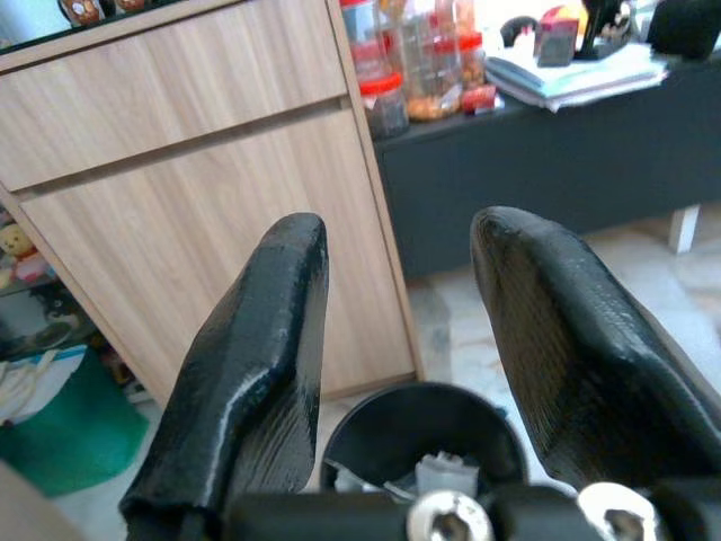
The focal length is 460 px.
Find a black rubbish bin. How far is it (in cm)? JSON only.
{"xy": [481, 436], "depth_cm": 76.1}
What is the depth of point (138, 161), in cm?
69.7
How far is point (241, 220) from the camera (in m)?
0.769
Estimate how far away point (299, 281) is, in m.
0.068
